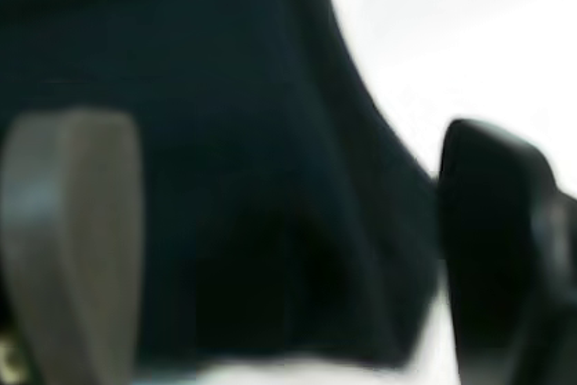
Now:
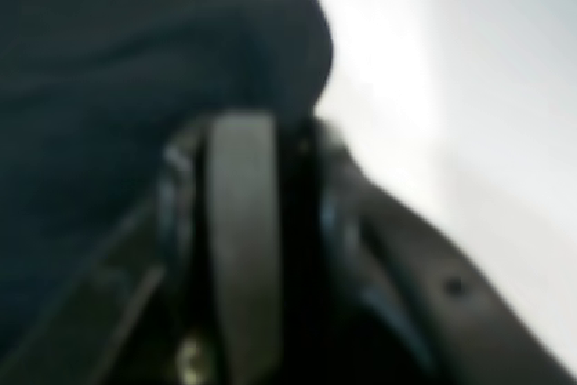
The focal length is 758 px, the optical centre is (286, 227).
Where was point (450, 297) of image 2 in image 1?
on the gripper
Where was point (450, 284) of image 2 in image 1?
on the gripper
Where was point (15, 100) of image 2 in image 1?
out of view
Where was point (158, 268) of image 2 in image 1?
on the gripper
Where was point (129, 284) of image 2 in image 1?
on the gripper
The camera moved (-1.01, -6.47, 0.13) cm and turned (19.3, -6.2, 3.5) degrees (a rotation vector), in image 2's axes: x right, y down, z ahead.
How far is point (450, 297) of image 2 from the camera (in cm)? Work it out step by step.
In image 1: it moves with the camera, so can't triangulate
Depth by eye: about 8.0 cm
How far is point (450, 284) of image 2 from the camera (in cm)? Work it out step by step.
In image 1: it moves with the camera, so can't triangulate
Depth by eye: about 8.2 cm
